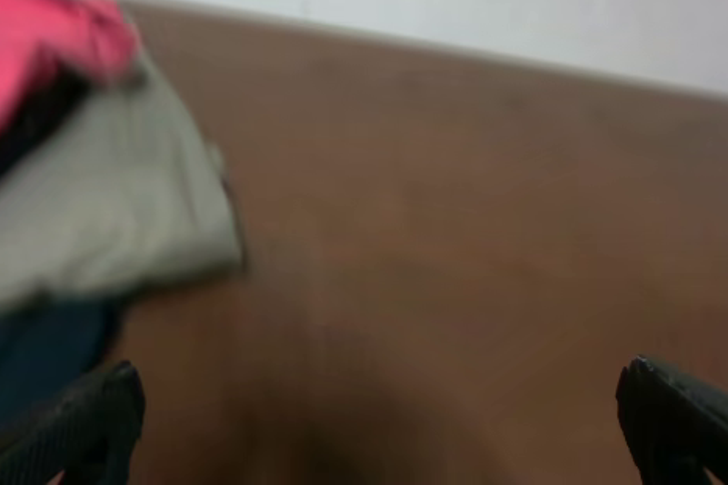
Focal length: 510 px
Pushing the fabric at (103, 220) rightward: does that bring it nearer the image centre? yes
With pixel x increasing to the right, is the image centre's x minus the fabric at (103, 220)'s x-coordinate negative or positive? positive
